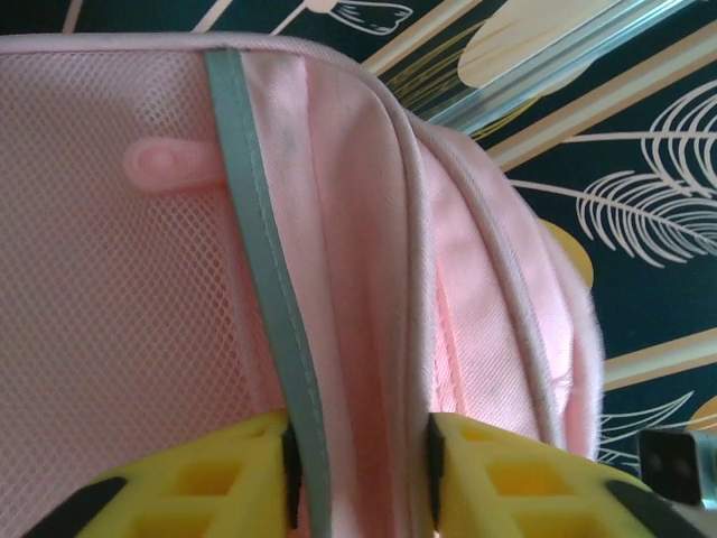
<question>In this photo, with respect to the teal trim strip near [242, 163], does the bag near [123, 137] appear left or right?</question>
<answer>Left</answer>
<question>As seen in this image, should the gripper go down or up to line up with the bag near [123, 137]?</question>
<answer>Up</answer>
